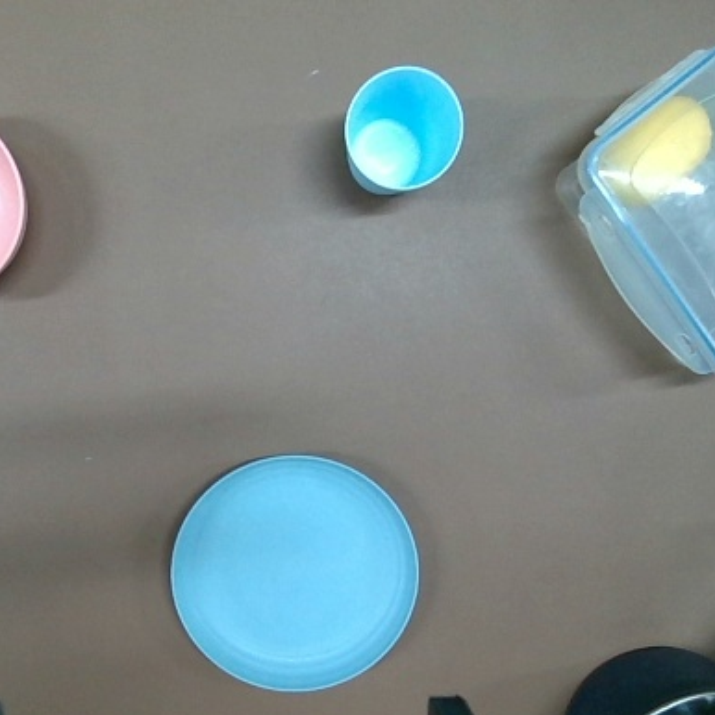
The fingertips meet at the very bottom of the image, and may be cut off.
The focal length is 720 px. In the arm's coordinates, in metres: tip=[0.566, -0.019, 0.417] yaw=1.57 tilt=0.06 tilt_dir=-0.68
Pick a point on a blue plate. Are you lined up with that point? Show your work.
Blue plate: pixel (293, 554)
Spot straight below the gripper: (269, 435)
Error right in the image ≈ 0.018 m
Error up in the image ≈ -0.099 m
Image right, in the arm's axes = (cos(yaw), sin(yaw)) = (cos(1.57), sin(1.57)) = (0.001, 1.000)
Image up, in the arm's axes = (-sin(yaw), cos(yaw)) = (-1.000, 0.001)
Move = error right × image right + error up × image up = 0.018 × (0.001, 1.000) + (-0.099) × (-1.000, 0.001) = (0.099, 0.018) m
Goal = tip + move = (0.566, -0.019) + (0.099, 0.018) = (0.665, -0.001) m
Distance to move = √(0.099² + 0.018²) = 0.101 m
Lined up (within 0.02 m)? 0.101 ≥ 0.02, so no
